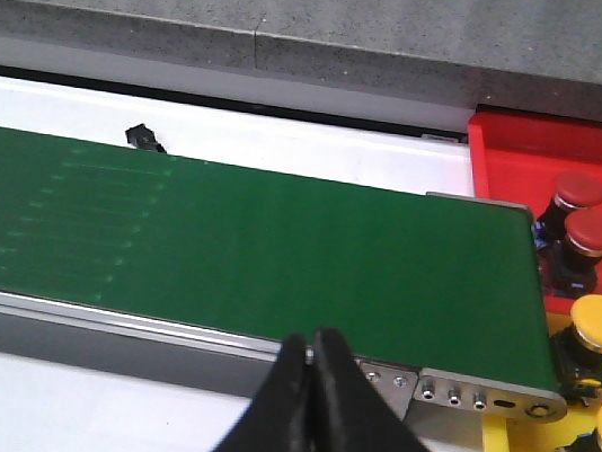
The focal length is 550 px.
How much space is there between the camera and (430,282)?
353 mm

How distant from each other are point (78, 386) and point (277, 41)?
343mm

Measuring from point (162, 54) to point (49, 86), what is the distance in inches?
5.83

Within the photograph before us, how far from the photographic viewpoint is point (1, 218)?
1.220 ft

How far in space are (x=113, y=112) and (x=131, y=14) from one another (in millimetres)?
103

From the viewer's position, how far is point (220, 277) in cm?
34.5

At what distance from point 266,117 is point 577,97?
0.30 meters

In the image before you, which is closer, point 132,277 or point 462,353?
point 462,353

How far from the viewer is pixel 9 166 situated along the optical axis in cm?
40.9

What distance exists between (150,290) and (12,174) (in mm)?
153

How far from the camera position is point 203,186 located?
15.87 inches

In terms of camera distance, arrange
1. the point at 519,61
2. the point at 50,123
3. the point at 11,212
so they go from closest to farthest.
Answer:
the point at 11,212 < the point at 519,61 < the point at 50,123

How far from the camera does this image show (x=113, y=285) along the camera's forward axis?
1.105 feet

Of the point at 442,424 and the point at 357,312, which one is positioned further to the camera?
the point at 442,424

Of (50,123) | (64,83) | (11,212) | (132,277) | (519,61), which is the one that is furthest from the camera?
(64,83)

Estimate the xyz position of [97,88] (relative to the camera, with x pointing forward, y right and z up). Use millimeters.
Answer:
(616, -223, 151)

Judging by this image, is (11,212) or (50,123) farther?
(50,123)

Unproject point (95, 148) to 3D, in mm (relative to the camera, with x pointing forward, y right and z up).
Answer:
(427, -157, 59)

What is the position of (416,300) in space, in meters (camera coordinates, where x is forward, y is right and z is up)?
(0.342, 0.071, -0.046)

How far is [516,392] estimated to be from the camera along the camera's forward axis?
0.30m

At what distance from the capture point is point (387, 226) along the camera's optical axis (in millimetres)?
386

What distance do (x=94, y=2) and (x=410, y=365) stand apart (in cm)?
45.9

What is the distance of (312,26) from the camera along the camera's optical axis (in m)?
0.54
